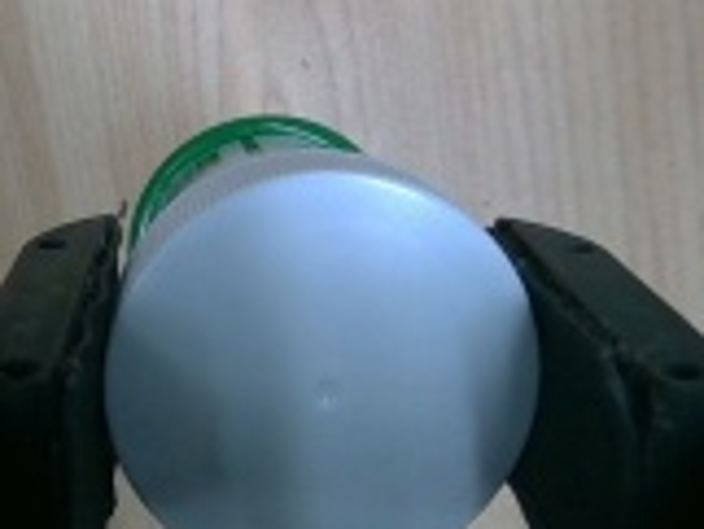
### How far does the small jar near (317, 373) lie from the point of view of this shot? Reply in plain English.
The range from the camera to the small jar near (317, 373) is 86 mm.

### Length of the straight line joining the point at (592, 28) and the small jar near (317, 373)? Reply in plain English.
From the point at (592, 28) to the small jar near (317, 373) it is 141 mm.

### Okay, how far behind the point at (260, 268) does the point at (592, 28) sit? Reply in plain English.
The difference in camera distance, the point at (592, 28) minus the point at (260, 268), is 120 mm.

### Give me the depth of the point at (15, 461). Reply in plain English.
From where the picture was taken, the point at (15, 461) is about 71 mm away.

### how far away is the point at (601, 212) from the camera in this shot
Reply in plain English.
The depth of the point at (601, 212) is 212 mm.

